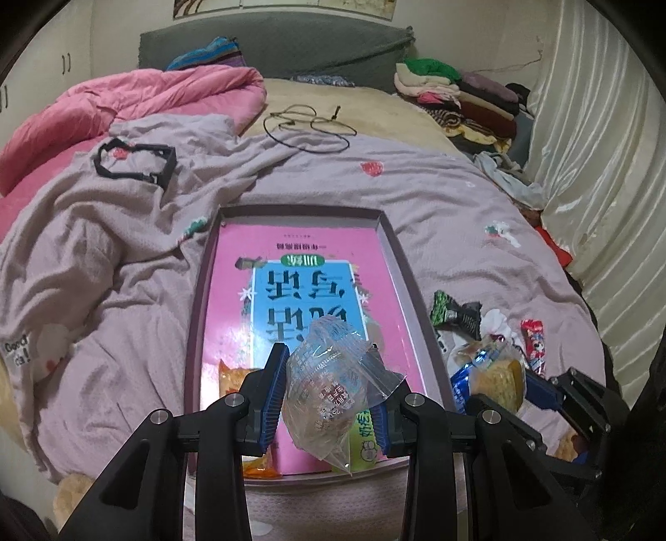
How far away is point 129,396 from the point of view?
17.7cm

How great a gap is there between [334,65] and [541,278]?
1922 mm

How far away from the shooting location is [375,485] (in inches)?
6.72

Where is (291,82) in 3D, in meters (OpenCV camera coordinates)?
(-0.231, -1.303, 1.261)

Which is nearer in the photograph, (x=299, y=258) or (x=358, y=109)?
(x=299, y=258)

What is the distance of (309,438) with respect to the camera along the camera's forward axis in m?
0.094

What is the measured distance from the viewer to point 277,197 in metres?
0.361

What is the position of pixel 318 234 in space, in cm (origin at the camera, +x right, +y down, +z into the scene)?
(-1.2, -6.6, 33.0)

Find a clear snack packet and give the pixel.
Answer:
[328, 375]

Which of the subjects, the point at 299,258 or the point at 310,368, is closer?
the point at 310,368

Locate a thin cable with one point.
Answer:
[307,125]

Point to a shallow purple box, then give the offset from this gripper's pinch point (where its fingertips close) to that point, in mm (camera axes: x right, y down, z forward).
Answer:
(400, 258), offset (88, -67, 171)

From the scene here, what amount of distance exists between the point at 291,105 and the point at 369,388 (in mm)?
1058

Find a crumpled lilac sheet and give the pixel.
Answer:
[103,250]

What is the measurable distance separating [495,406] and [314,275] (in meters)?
0.226

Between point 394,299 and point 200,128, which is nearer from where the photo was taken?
point 394,299

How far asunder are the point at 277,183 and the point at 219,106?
1.502 ft

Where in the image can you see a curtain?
(604, 167)

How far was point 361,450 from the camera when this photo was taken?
0.553 feet

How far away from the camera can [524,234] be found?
44.6 centimetres

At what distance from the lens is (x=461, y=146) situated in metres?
1.340

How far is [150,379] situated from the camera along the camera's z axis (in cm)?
18.7
